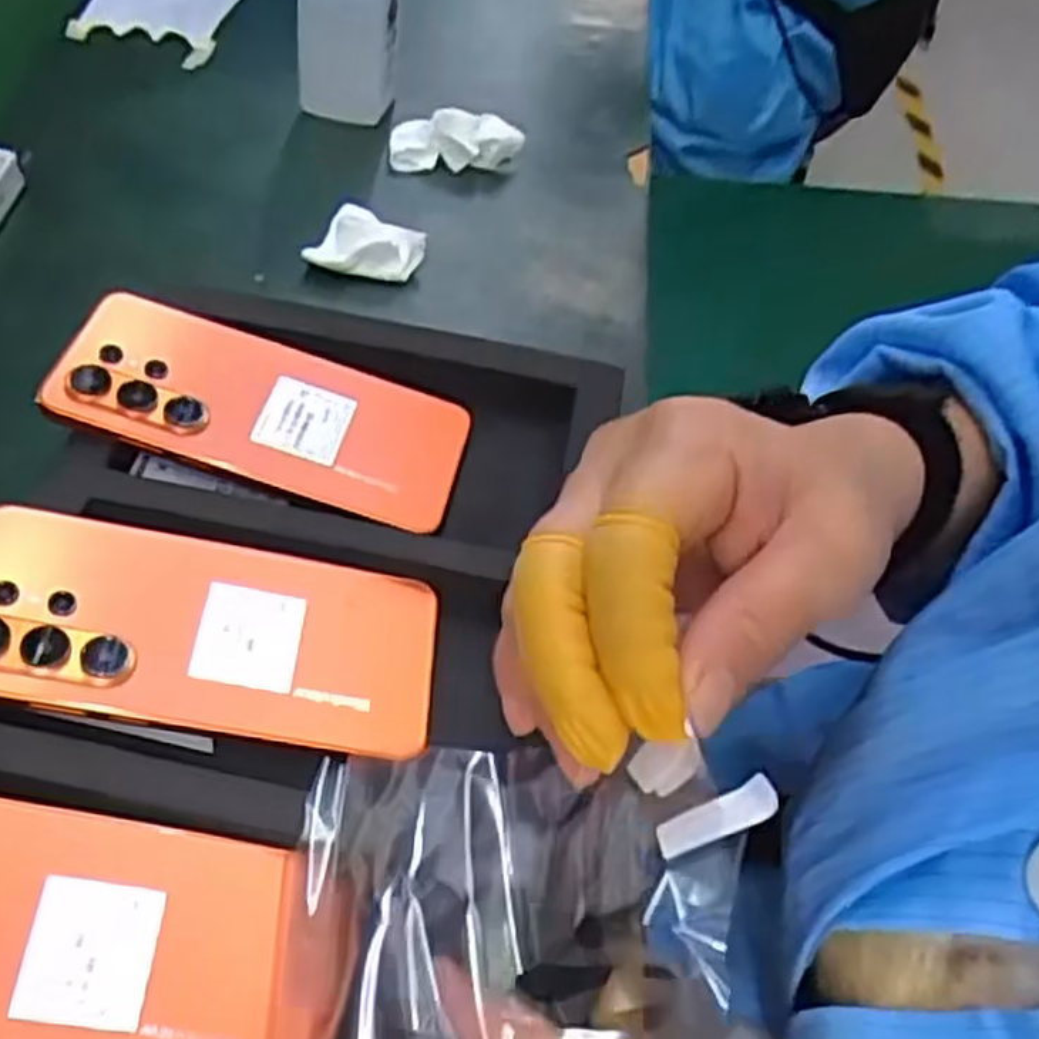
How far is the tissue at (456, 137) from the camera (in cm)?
58.9
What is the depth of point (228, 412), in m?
0.421
